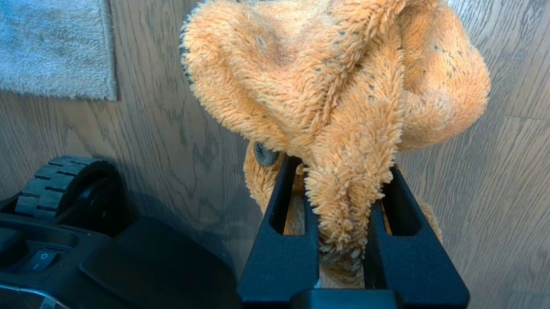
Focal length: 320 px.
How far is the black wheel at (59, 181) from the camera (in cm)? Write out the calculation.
Physical size ≈ 6.1 cm
Edges: (47, 163), (73, 202)
Size in pixels = √((73 − 47)² + (202 − 163)²) = 47 px
Depth = focal length × physical size ÷ size in pixels = 320 × 6.1 ÷ 47 = 41.5 cm
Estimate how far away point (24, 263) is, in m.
0.292
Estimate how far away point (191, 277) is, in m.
0.432
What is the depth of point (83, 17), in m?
0.380
